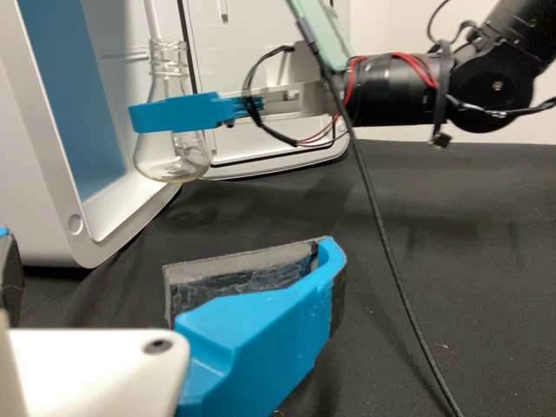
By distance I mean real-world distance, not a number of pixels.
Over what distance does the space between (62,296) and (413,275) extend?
1.025 ft

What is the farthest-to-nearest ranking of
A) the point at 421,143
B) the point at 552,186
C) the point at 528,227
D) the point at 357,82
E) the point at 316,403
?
the point at 421,143
the point at 552,186
the point at 528,227
the point at 357,82
the point at 316,403

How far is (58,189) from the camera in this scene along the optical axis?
334 mm

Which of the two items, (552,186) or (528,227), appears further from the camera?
(552,186)

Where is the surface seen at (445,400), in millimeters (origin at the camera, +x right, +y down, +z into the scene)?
(100, 112, 232)

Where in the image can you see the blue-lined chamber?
[54,104]

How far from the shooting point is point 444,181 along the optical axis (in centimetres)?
52.5

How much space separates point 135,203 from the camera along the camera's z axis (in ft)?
1.53

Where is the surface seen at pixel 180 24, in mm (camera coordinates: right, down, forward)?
(-123, -239, 506)

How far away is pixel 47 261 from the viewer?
362mm

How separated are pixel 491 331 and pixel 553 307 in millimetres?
59

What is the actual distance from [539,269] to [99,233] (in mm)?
410

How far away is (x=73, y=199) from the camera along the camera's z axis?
349mm

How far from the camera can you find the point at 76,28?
1.564 ft

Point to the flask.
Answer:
[163, 155]

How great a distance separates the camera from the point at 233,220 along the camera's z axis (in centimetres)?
46.9

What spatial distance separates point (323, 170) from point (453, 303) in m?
0.33

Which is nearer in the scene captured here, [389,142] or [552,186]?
[552,186]

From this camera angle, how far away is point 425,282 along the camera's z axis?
13.07 inches
